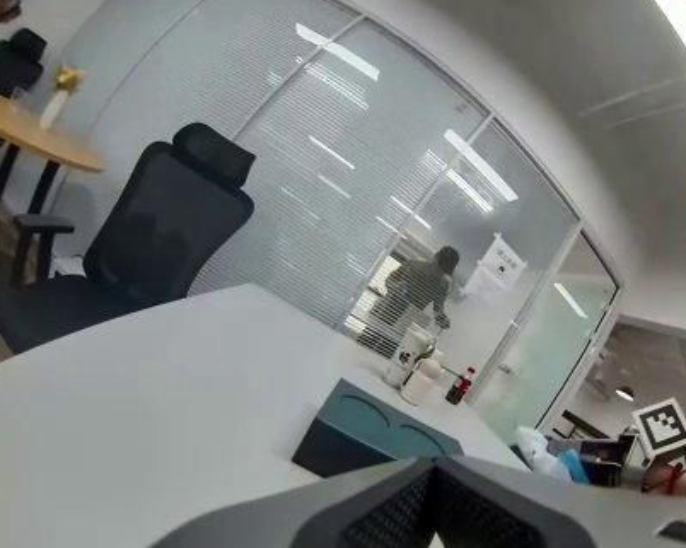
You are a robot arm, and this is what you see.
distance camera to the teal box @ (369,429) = 0.28 meters.
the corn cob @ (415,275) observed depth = Can't see any corn cob.
